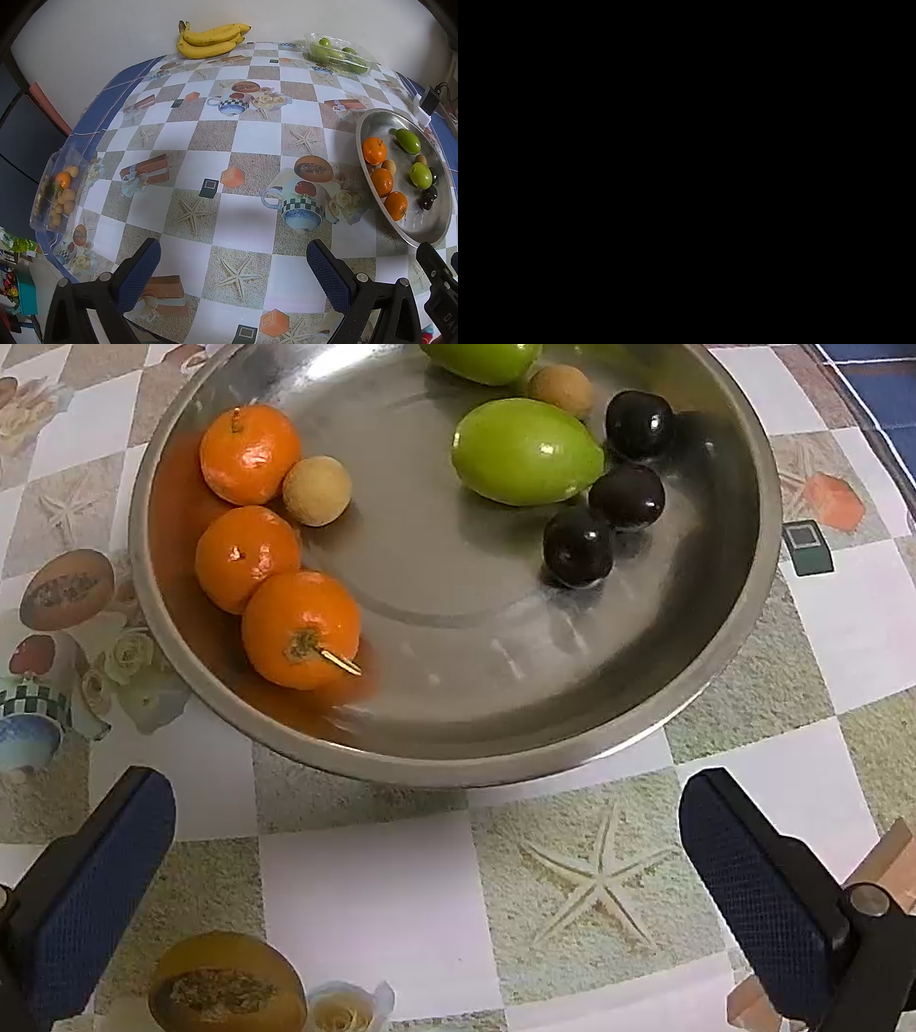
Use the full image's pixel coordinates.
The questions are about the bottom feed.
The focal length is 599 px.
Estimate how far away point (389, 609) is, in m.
0.208
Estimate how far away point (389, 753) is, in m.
0.153
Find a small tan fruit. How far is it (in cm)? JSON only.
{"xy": [314, 489], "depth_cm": 21.0}
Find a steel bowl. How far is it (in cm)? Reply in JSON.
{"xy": [758, 476], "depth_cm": 18.0}
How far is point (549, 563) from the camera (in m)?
0.197
